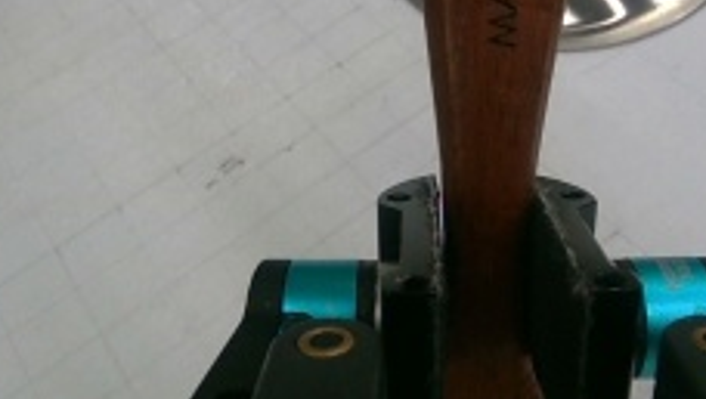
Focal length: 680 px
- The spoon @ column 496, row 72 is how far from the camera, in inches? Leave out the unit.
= 3.1
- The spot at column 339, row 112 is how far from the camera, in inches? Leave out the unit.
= 9.5
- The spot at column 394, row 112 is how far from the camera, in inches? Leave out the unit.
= 9.4
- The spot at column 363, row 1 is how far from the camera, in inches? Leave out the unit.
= 10.7
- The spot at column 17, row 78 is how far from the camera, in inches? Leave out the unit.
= 11.1
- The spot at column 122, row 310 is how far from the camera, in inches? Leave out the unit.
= 8.5
